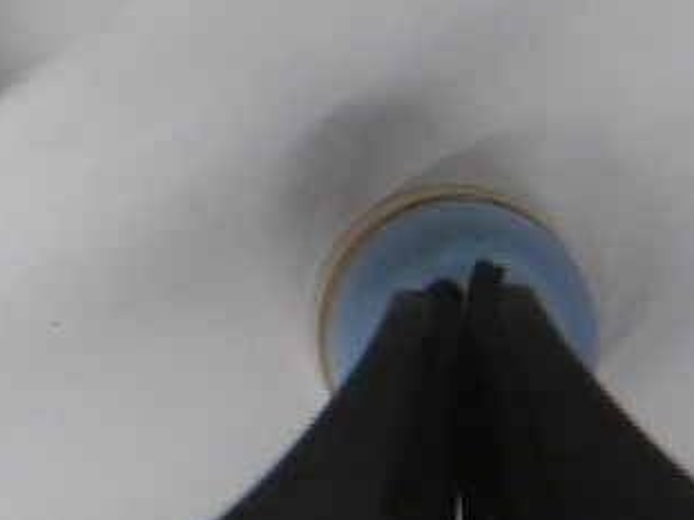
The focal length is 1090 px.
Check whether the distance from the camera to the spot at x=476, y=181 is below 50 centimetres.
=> yep
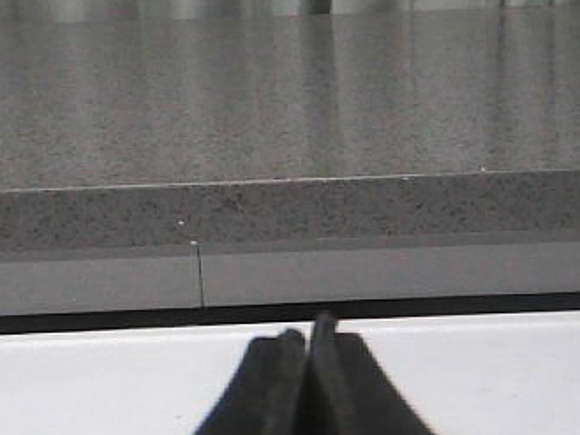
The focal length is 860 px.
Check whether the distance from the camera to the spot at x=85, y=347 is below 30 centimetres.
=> nope
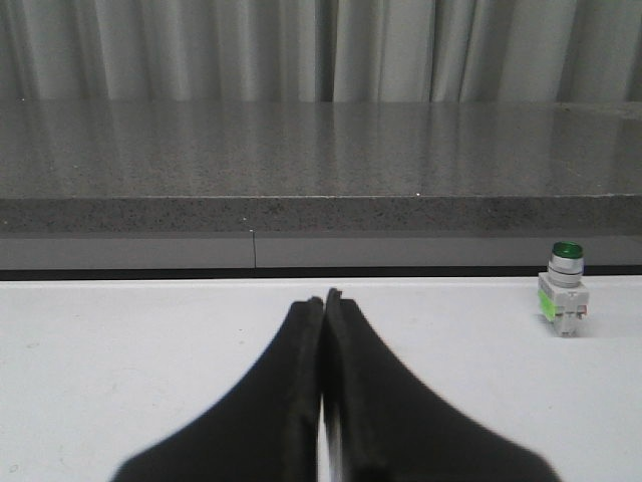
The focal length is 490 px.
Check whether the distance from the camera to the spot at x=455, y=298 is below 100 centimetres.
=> yep
